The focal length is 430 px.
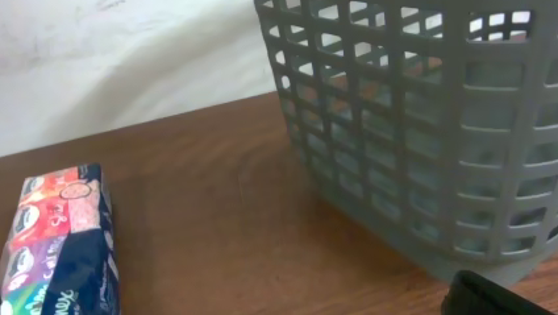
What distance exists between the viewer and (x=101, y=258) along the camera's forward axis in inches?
12.17

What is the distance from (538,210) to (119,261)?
1.033ft

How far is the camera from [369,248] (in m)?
0.348

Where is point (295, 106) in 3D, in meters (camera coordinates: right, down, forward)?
(0.012, -0.042, 0.351)

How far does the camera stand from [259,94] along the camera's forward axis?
25.14 inches

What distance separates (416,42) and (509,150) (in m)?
0.070

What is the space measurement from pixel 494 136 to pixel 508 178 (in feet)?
0.099

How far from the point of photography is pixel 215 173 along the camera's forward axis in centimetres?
46.9

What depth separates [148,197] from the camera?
0.444 m

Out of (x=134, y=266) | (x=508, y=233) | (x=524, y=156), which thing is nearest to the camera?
(x=524, y=156)

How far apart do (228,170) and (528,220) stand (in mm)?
288

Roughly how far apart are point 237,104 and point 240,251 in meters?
0.299

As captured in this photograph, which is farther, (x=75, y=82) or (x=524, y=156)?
(x=75, y=82)

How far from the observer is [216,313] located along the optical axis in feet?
1.016

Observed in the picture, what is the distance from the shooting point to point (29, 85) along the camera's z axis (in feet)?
1.770

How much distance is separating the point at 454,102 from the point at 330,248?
0.578 feet

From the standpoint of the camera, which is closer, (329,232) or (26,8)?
(329,232)

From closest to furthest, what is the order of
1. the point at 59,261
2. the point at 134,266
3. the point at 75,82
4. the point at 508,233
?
the point at 508,233, the point at 59,261, the point at 134,266, the point at 75,82

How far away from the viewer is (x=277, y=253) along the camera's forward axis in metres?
0.354

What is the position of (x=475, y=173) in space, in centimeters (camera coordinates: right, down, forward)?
(10.3, 0.8, 23.5)

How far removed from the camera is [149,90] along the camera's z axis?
58.9cm

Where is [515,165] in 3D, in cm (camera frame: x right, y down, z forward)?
(11.7, 0.4, 22.5)

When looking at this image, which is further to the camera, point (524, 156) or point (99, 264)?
point (99, 264)
